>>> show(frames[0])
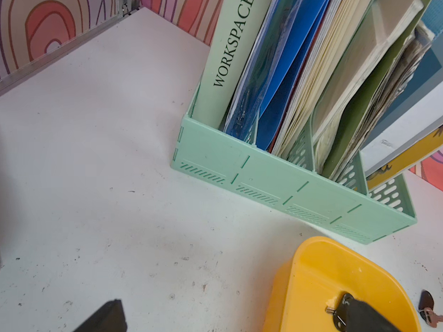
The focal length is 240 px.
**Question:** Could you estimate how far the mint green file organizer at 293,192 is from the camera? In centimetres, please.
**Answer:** About 30.4 cm.

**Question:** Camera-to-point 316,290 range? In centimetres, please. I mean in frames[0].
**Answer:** About 29.2 cm.

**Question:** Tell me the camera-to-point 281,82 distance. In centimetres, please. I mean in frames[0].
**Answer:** About 26.7 cm.

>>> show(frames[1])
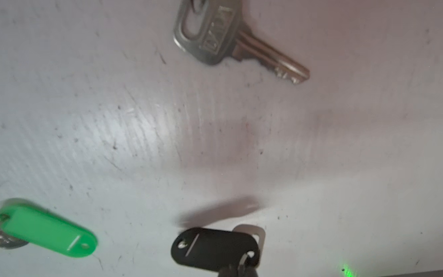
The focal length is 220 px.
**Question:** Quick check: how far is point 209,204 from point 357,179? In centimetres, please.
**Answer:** About 8.4 cm.

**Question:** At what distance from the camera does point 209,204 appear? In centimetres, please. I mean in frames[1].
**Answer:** About 12.5 cm.

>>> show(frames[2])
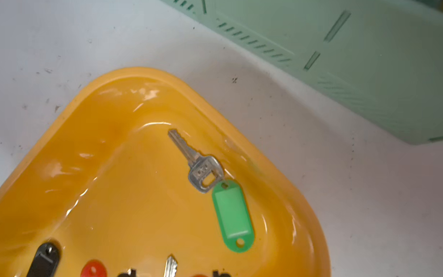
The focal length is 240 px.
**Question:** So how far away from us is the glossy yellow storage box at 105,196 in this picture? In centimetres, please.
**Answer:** About 18.9 cm.

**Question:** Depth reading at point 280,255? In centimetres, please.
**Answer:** About 17.2 cm.

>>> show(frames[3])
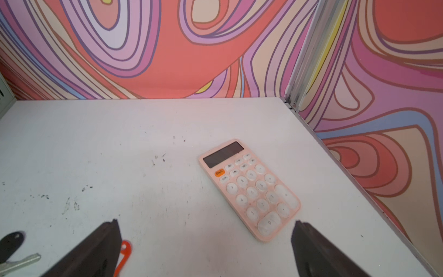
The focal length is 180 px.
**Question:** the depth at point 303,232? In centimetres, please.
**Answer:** About 9.0 cm.

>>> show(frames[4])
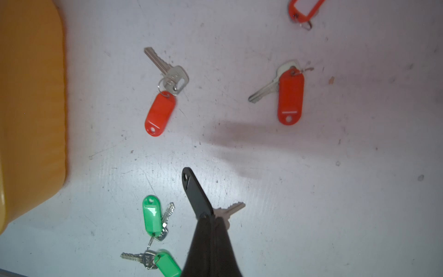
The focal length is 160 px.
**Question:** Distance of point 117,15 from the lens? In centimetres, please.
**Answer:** About 15.8 cm.

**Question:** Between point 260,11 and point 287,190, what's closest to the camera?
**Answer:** Point 260,11.

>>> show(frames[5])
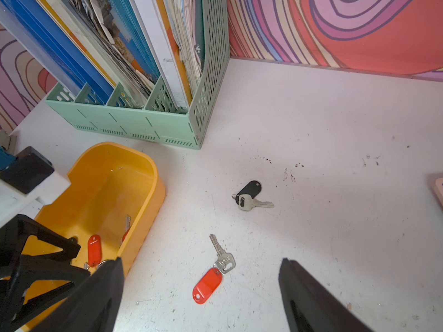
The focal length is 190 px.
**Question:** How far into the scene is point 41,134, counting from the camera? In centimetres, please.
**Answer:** About 44.0 cm.

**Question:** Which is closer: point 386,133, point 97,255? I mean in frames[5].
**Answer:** Point 97,255.

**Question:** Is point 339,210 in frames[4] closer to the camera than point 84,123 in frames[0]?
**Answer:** Yes.

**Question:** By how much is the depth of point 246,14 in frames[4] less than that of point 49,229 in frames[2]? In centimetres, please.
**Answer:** 3.8 cm.

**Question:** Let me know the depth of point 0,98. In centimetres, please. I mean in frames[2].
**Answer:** About 20.5 cm.

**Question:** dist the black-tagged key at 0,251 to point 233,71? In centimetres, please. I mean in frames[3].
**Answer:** About 47.5 cm.

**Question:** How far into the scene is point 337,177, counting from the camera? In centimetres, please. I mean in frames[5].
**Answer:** About 31.1 cm.

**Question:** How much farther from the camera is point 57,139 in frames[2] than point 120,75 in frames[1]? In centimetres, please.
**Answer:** 5.0 cm.

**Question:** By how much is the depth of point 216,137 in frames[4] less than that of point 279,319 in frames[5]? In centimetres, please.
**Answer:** 6.9 cm.

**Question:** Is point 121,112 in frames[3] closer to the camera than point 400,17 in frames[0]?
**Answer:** No.

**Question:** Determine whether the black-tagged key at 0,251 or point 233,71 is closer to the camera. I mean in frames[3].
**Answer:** The black-tagged key at 0,251.

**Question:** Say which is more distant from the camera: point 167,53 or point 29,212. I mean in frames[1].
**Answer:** Point 29,212.

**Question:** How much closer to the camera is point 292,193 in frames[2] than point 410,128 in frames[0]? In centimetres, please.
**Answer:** 17.6 cm.

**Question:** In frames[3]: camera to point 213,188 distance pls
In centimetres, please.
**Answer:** About 27.3 cm.

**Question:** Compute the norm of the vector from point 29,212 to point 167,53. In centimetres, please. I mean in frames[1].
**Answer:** About 10.7 cm.

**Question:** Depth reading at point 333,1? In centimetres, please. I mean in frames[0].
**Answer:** About 21.2 cm.

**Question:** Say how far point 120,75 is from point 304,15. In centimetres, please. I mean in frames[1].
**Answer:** About 7.4 cm.

